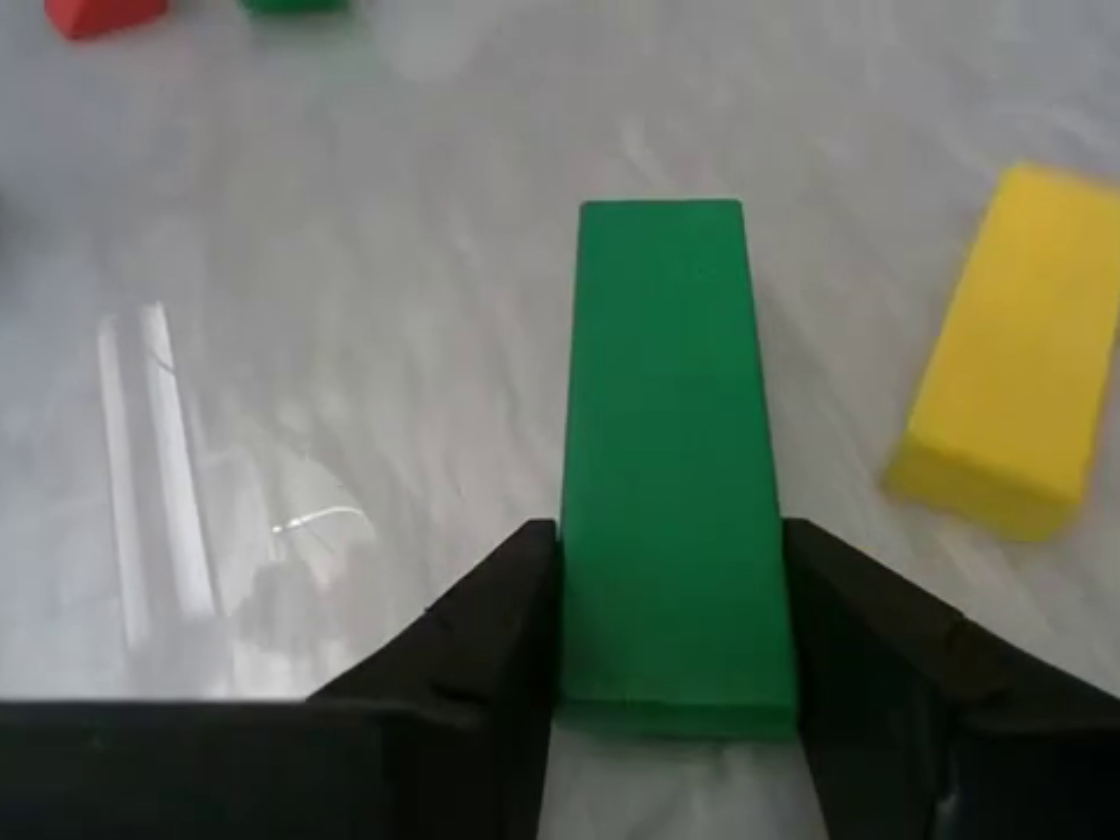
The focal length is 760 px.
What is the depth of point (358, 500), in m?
0.124
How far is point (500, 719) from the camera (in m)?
0.065
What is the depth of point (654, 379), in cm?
11.0
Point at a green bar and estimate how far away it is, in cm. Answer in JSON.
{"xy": [677, 652], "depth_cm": 8.7}
